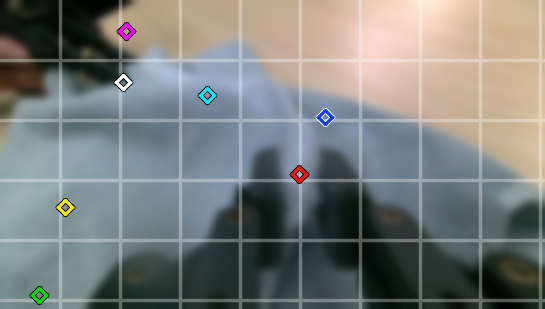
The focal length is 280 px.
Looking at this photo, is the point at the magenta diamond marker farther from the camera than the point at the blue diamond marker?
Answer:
Yep
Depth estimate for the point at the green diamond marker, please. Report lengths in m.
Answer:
About 0.115 m
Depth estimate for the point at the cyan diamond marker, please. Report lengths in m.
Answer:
About 0.156 m
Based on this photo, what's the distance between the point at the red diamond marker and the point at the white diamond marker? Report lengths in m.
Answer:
About 0.251 m
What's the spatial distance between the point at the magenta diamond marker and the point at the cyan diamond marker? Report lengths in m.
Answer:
About 0.343 m
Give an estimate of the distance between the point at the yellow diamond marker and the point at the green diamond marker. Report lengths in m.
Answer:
About 0.042 m
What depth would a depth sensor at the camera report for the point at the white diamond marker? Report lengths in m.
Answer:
About 0.277 m
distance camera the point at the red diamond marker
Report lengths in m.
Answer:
About 0.098 m
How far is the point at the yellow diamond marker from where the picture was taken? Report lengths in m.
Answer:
About 0.142 m
